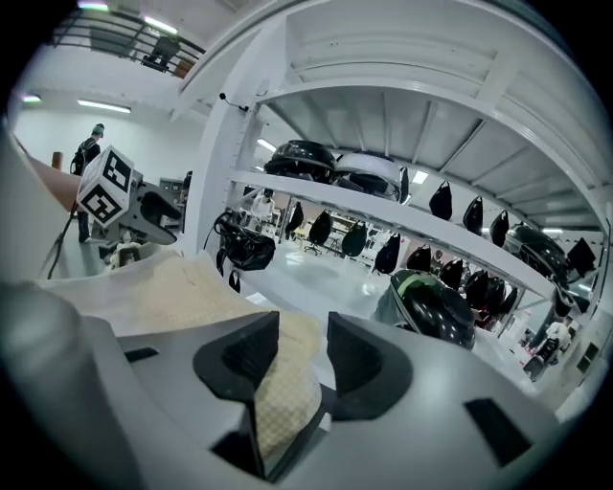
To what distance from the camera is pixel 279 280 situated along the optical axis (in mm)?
663

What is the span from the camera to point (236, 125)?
1.885 feet

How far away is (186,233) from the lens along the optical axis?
718mm

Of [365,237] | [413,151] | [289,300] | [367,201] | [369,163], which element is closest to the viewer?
[367,201]

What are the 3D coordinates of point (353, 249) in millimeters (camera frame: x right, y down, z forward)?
(316, 46, 960)

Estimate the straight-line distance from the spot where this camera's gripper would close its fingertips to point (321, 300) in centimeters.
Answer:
54.0

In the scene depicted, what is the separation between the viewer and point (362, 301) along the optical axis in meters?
0.661

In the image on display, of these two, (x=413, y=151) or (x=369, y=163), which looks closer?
(x=369, y=163)

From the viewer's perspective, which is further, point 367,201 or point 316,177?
point 316,177

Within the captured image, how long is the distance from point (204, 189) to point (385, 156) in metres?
0.824

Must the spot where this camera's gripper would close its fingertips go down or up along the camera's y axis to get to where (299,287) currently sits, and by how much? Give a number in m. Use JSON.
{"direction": "down", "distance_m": 0.158}

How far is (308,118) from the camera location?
0.653 metres

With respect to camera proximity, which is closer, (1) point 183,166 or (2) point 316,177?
(2) point 316,177

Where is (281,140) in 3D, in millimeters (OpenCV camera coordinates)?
(-645, -2503, 3078)

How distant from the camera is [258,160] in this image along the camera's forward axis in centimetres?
501.2

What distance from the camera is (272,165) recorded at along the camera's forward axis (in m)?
0.516

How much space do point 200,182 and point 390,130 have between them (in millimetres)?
978

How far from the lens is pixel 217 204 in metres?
0.676

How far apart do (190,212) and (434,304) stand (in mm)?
1187

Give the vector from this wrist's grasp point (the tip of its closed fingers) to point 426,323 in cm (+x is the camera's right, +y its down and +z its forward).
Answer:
(38.9, 20.8, 24.3)

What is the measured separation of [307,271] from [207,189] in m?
0.709

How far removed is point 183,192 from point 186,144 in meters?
1.238

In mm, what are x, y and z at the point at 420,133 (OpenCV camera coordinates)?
(513, -499, 465)

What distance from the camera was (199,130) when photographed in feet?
8.575

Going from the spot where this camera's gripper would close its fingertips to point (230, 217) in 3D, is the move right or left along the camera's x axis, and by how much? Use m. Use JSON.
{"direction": "left", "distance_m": 0.337}

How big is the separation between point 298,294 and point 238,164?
2.293ft

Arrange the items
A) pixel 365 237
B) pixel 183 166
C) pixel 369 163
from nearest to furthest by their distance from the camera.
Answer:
1. pixel 369 163
2. pixel 365 237
3. pixel 183 166
